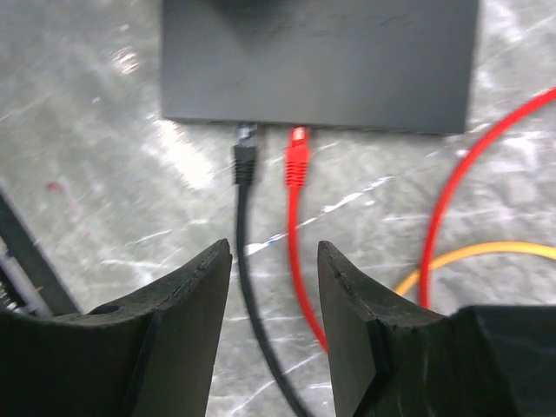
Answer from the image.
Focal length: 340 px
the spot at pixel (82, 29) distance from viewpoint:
0.194 m.
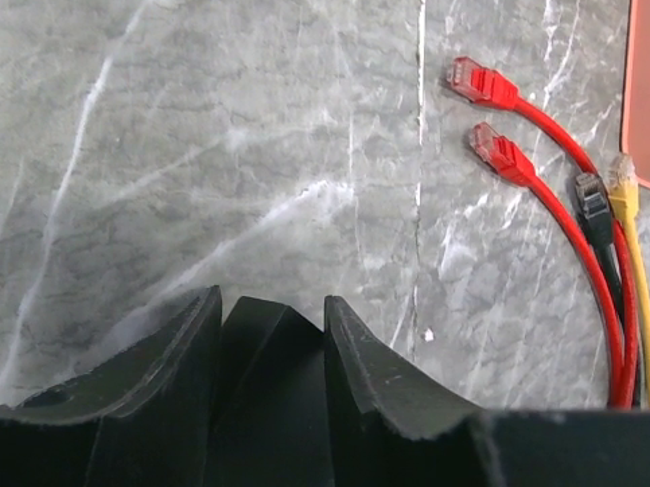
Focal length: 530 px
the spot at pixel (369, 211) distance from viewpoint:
0.194 m.
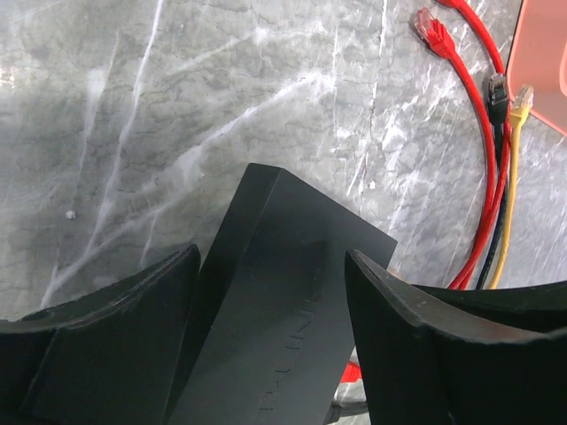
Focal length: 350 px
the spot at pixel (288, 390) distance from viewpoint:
0.172 m.
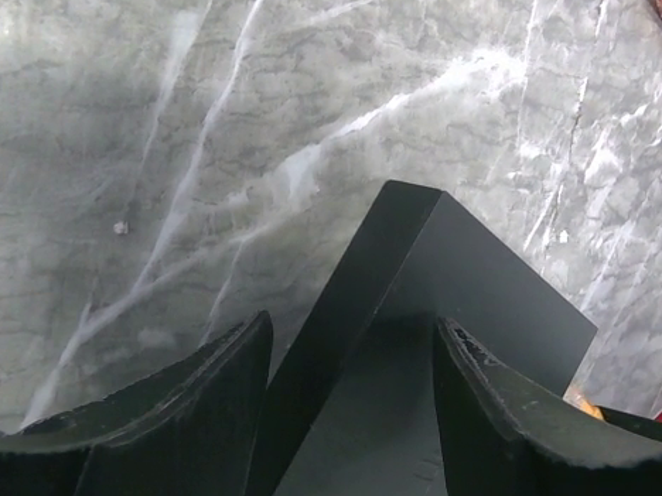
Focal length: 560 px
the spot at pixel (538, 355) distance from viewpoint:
0.181 m.
